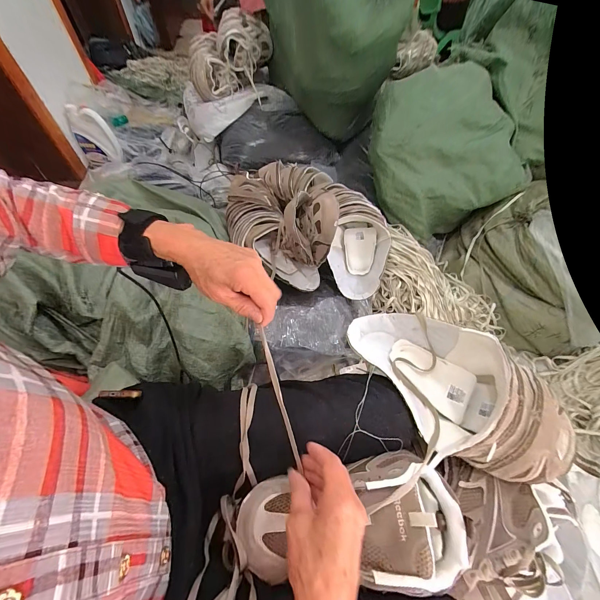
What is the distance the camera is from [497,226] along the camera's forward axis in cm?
86.0

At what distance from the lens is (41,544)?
13.6 centimetres

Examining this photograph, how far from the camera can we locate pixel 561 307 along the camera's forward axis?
0.755 metres

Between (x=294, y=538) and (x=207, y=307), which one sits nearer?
(x=294, y=538)

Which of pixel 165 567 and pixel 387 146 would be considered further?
pixel 387 146

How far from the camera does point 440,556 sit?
0.289 metres

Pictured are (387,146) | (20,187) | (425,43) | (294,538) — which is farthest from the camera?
(425,43)

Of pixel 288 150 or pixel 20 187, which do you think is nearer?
pixel 20 187

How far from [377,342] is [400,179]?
59.2cm

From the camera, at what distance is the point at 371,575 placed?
25.8cm

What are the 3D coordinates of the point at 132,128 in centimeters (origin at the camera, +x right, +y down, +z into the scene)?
(-76.9, -78.7, 127.0)

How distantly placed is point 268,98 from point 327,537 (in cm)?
142.4

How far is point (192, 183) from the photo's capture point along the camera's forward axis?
103.6 cm

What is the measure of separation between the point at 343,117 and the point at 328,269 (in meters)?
0.719

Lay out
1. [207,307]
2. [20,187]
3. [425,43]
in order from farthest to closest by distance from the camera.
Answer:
[425,43], [207,307], [20,187]

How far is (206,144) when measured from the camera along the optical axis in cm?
111.4

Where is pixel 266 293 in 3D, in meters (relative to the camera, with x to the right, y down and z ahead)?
(-0.035, -0.007, 0.291)

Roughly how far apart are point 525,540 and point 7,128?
1749 millimetres

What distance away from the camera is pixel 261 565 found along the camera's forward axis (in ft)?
0.955

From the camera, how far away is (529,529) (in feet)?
1.079

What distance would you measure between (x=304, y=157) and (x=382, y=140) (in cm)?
44.2

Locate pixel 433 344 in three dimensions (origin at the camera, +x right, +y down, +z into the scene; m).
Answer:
(0.209, 0.069, 0.433)

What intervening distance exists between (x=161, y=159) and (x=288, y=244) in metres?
0.968
